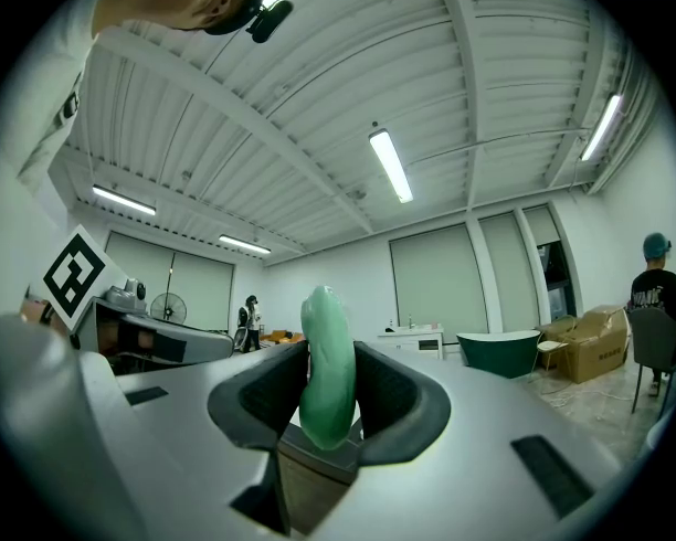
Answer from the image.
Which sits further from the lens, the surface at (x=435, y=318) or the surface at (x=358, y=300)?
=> the surface at (x=358, y=300)
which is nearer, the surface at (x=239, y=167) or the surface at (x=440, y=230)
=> the surface at (x=239, y=167)
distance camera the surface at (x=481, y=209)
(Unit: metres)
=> about 2.47 m
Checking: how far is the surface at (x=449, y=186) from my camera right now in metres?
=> about 2.20 m
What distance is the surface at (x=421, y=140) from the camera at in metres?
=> about 1.48 m
